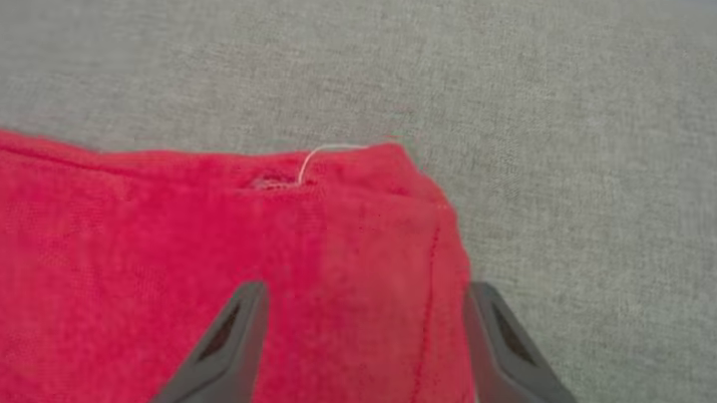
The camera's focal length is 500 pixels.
The camera sees point (298, 381) at a depth of 5 in.
Between point (672, 90) and point (623, 194), the distance is 2 in.
The range from the camera to point (672, 90) is 8 in.
Seen from the camera, point (88, 87) lies at a depth of 7 in.
